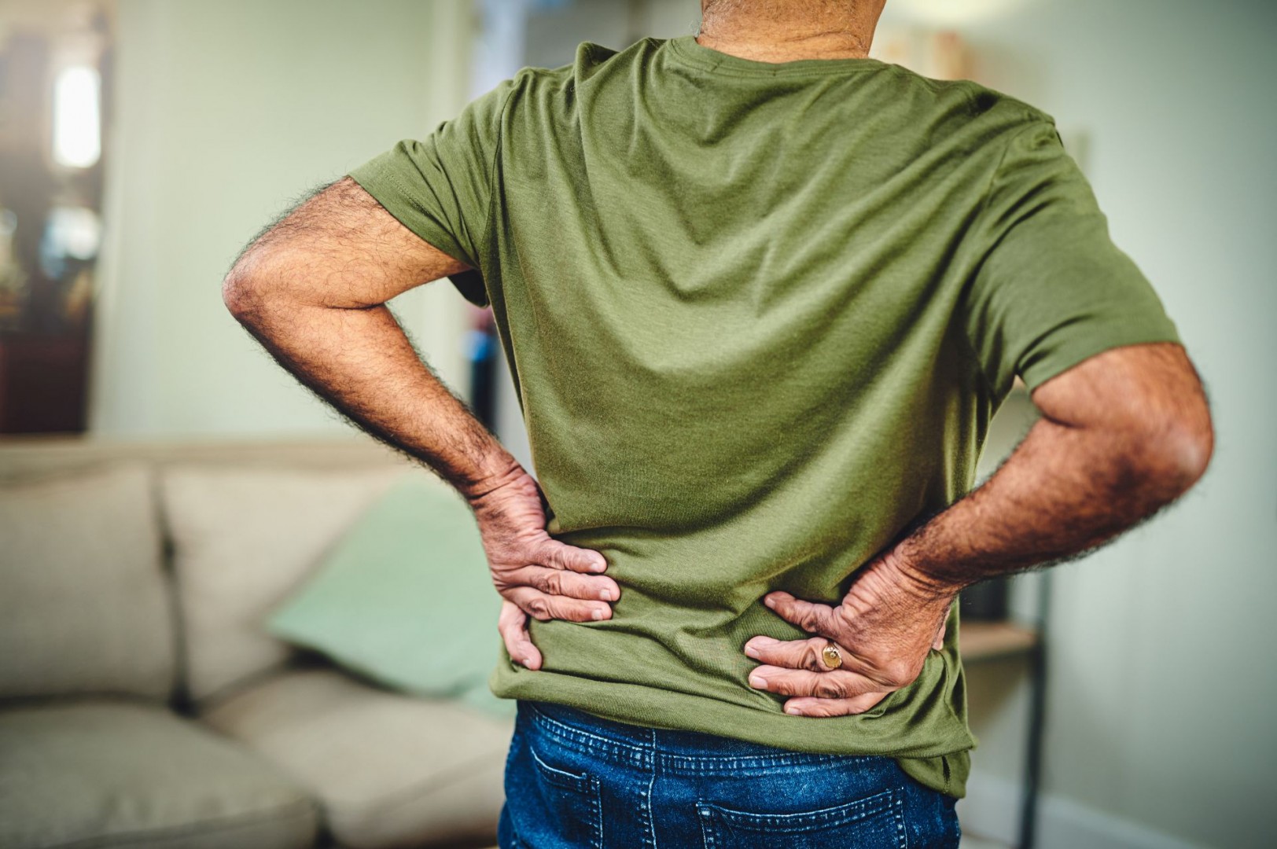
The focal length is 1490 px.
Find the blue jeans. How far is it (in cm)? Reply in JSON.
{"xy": [704, 792], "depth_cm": 119.1}
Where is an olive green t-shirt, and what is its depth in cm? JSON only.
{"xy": [760, 349], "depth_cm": 114.3}
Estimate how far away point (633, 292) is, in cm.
119.2
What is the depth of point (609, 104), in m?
1.216
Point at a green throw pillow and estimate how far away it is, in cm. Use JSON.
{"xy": [405, 597], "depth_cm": 259.4}
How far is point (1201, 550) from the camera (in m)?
2.624
